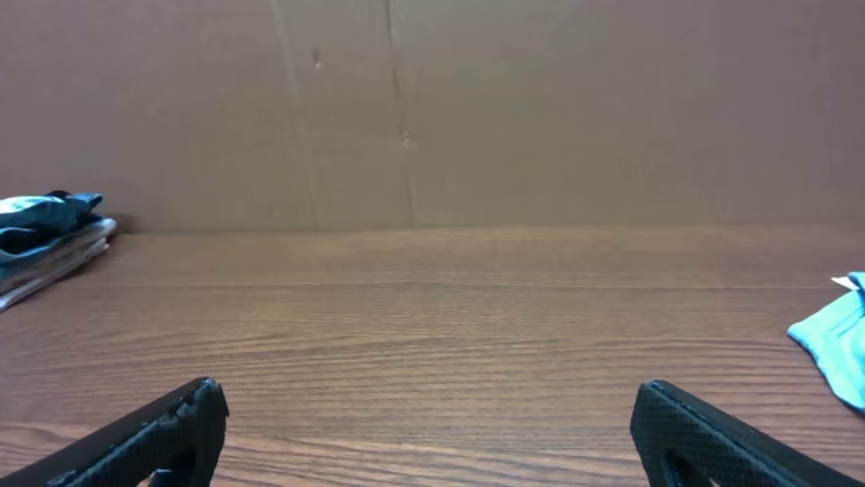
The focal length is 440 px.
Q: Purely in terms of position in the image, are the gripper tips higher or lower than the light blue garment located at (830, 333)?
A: lower
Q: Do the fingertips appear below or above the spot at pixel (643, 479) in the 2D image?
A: above
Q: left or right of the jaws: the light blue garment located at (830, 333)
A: right
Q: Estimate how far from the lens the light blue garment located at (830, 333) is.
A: about 35.5 cm
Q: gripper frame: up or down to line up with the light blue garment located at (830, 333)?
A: down
